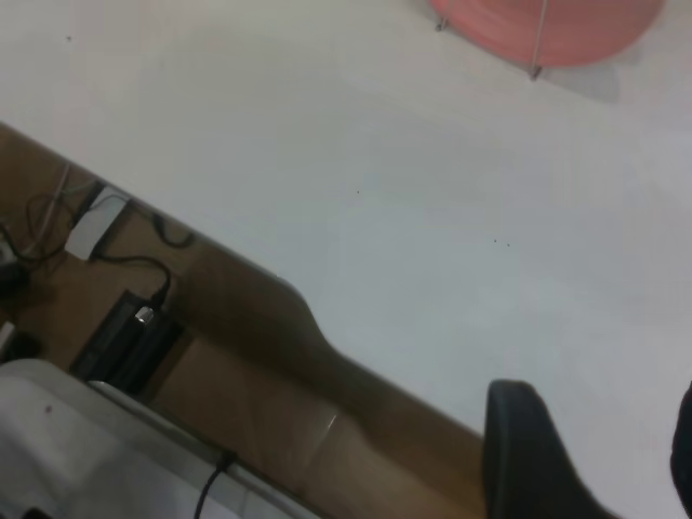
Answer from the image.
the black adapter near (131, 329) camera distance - 127.8 centimeters
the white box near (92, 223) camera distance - 138.8 centimeters
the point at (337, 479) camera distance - 122.1 centimeters
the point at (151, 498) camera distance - 71.0 centimeters
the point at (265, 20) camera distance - 52.9 centimeters
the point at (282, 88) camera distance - 51.0 centimeters
